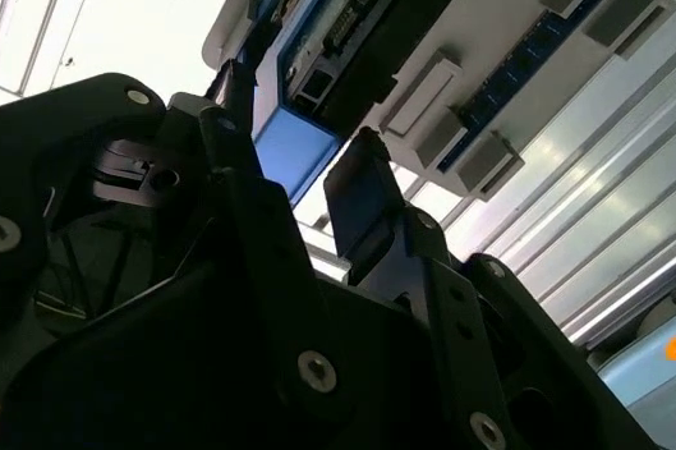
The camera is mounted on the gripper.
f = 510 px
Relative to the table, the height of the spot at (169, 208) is 20.5 centimeters.
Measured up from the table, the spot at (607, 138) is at 0.0 centimeters.
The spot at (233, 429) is 25.4 centimeters above the table.
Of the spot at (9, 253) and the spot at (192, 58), the spot at (9, 253) is higher.
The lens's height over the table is 28.9 centimeters.
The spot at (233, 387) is 24.9 centimeters above the table.
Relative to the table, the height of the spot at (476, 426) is 25.1 centimeters.
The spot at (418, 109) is 1.5 centimeters above the table.
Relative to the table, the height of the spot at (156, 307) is 23.9 centimeters.
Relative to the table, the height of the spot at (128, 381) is 25.2 centimeters.
